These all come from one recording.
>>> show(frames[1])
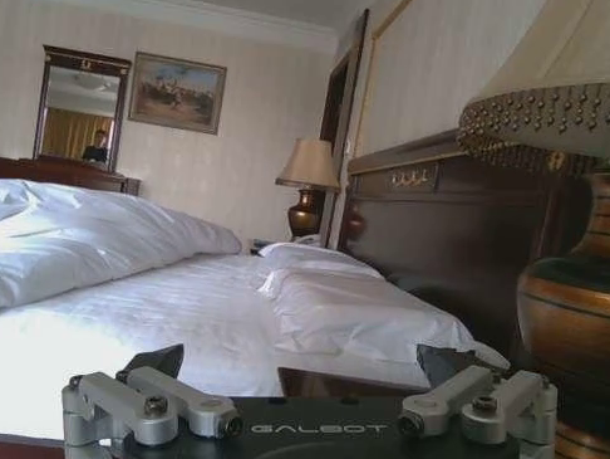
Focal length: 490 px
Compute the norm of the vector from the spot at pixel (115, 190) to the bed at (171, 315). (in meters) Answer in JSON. {"answer_m": 3.05}
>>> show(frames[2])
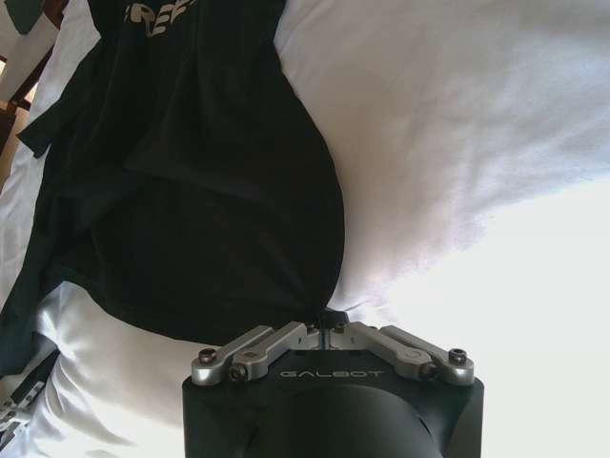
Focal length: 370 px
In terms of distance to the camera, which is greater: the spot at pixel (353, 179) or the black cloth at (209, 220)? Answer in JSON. {"answer": "black cloth at (209, 220)"}
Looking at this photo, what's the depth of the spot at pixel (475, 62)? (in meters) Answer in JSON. {"answer_m": 0.19}
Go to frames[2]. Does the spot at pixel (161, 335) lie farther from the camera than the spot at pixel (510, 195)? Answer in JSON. {"answer": true}
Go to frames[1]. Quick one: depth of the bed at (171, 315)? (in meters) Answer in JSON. {"answer_m": 1.16}
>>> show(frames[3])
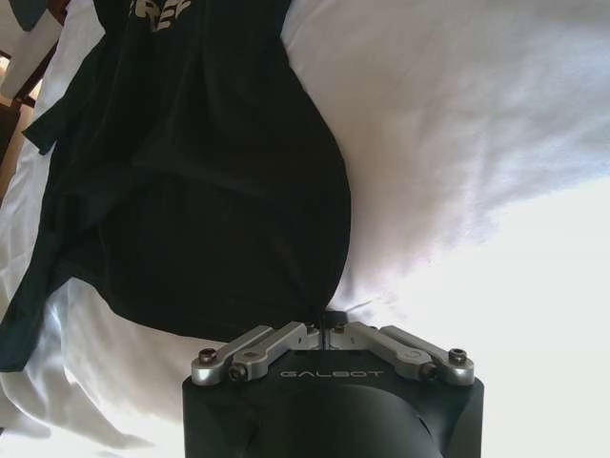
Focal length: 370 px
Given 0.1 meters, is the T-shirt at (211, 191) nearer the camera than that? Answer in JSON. {"answer": false}
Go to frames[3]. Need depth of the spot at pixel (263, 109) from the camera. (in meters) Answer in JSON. {"answer_m": 0.27}
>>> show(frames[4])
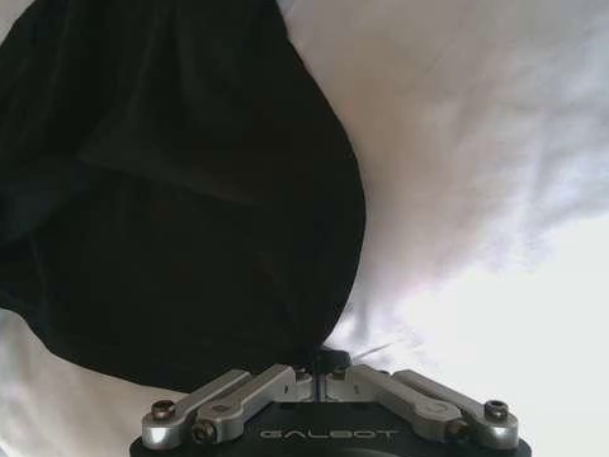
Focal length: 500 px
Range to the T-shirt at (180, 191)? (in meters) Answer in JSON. {"answer_m": 0.28}
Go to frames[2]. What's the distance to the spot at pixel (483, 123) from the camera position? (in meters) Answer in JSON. {"answer_m": 0.18}
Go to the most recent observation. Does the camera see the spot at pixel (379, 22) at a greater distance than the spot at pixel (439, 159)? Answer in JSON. {"answer": true}
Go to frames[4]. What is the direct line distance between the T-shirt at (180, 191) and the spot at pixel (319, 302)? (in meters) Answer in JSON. {"answer_m": 0.11}
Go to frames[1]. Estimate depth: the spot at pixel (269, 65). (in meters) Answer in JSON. {"answer_m": 4.46}
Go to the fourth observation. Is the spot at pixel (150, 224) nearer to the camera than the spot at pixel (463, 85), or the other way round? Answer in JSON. {"answer": "spot at pixel (463, 85)"}
